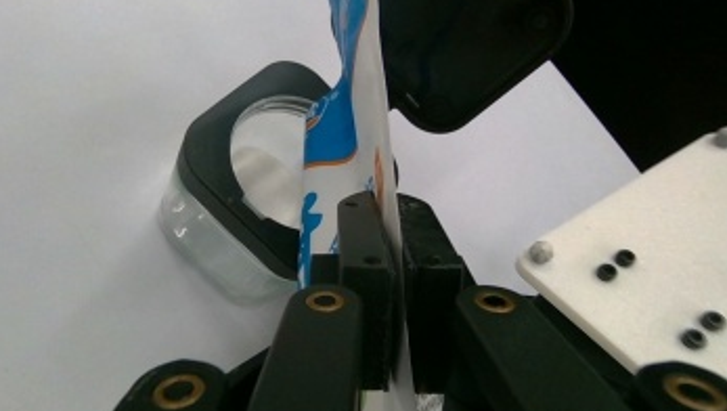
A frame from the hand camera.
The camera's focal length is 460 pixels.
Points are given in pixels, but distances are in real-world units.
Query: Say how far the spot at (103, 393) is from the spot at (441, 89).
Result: 18.9 cm
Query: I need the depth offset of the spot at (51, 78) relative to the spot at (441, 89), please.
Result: 2.8 cm
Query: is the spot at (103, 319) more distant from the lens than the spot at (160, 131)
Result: No
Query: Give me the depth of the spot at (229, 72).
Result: 27.0 cm
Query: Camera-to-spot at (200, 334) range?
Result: 21.0 cm
